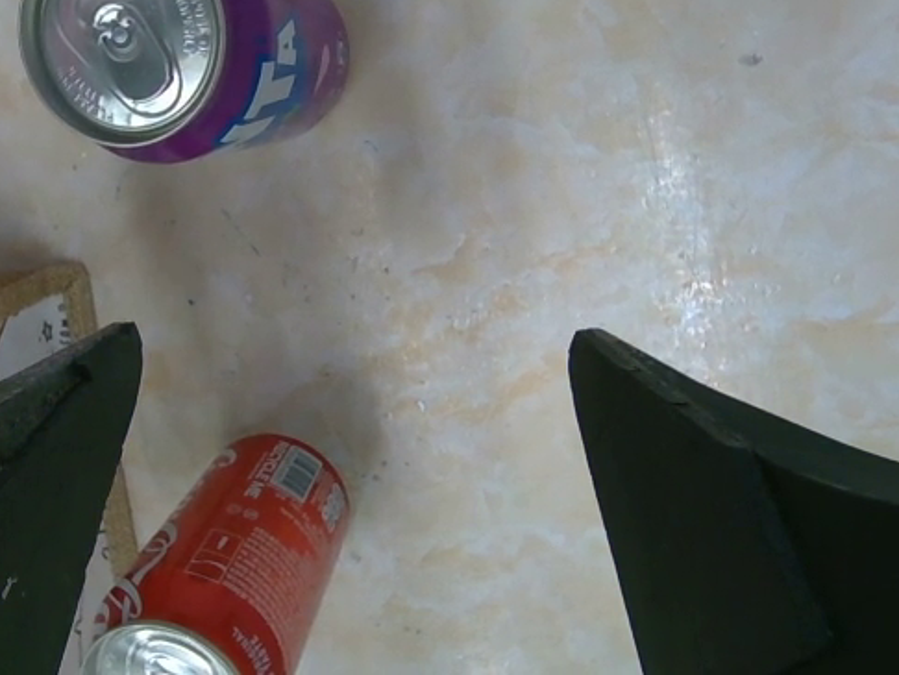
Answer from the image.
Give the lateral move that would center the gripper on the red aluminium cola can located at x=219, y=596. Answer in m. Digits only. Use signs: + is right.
-0.042

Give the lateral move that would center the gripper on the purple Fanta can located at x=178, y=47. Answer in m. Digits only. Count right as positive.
-0.043

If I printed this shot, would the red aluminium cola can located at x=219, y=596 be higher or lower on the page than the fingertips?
lower

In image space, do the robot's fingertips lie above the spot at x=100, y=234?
no

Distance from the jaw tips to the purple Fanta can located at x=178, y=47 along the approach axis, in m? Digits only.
0.066

